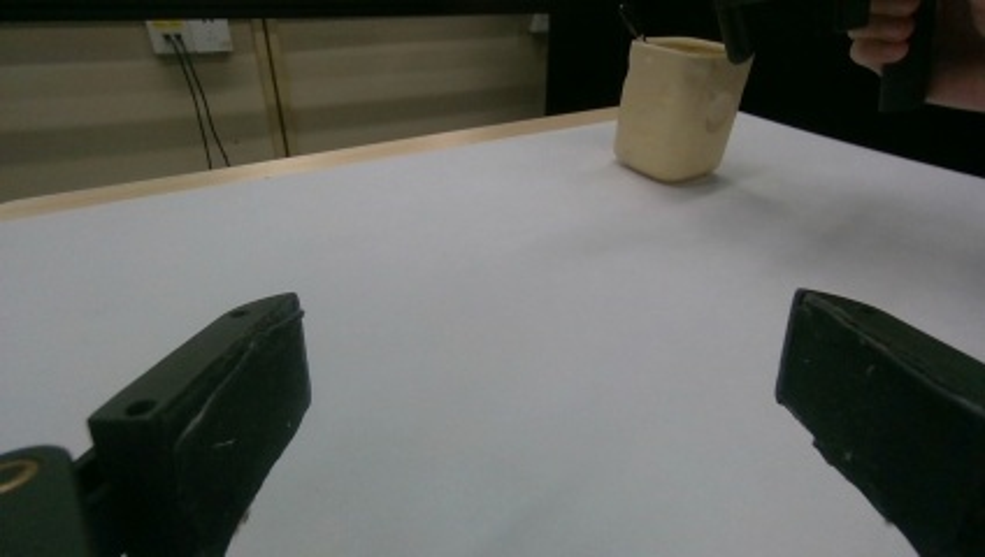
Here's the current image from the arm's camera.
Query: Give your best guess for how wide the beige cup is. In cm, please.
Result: The beige cup: about 9.5 centimeters.
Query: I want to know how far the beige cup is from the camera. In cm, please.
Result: I'd estimate 40.1 centimeters.
